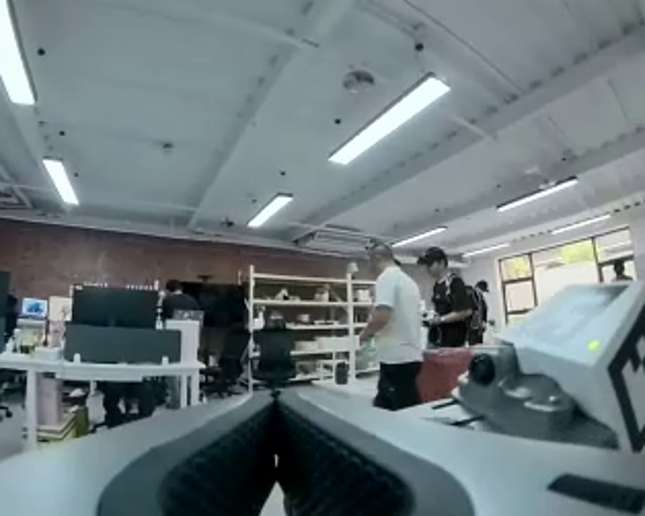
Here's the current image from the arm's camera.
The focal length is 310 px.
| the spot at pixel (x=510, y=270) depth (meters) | 5.01 |
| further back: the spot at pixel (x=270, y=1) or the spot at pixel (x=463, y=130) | spot at pixel (x=463, y=130) |
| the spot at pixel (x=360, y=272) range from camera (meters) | 5.44 |
